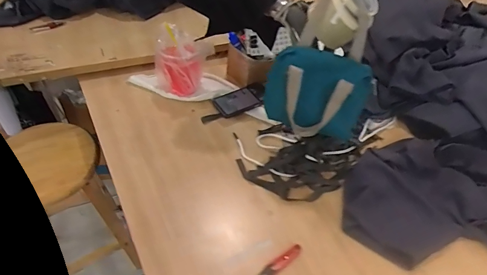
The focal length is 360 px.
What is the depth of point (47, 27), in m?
1.069
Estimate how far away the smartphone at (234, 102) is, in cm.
96.5
